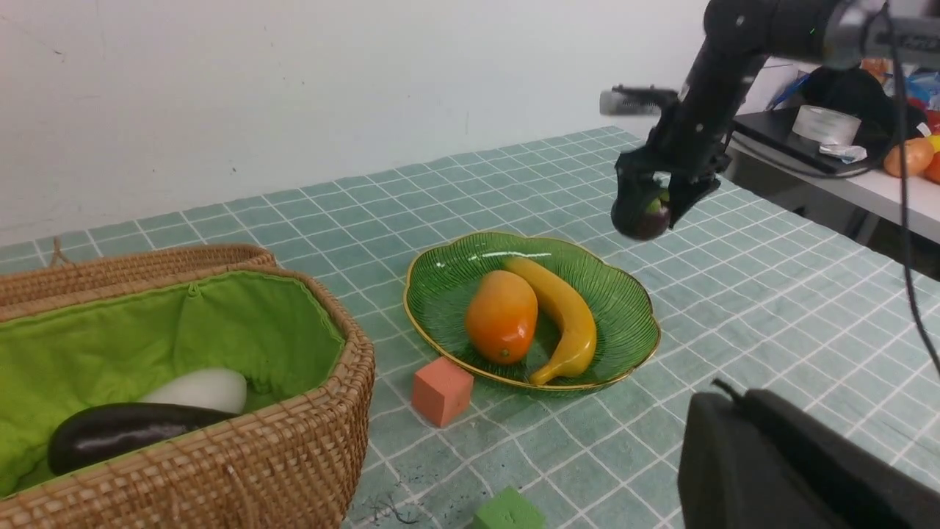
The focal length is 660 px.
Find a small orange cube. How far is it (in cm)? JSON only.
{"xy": [442, 391], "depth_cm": 53.8}
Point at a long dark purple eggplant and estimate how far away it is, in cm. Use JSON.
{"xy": [109, 430], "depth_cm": 37.4}
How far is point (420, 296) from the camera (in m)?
0.667
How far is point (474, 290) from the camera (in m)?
0.713
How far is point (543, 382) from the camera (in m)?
0.577
